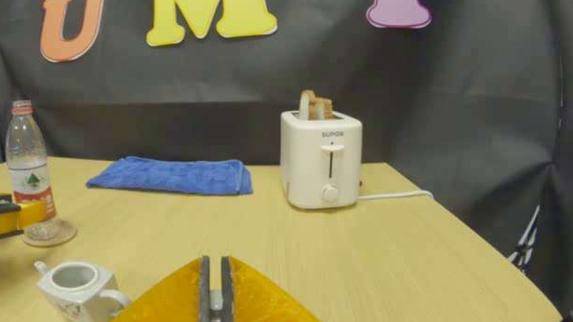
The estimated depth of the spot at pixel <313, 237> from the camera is 415 millimetres.
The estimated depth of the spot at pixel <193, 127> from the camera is 712 millimetres.
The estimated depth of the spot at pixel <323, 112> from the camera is 544 millimetres.
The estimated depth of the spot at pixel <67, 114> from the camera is 728 millimetres.
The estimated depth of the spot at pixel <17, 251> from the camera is 263 millimetres.
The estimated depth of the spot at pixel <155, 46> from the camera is 669 millimetres.
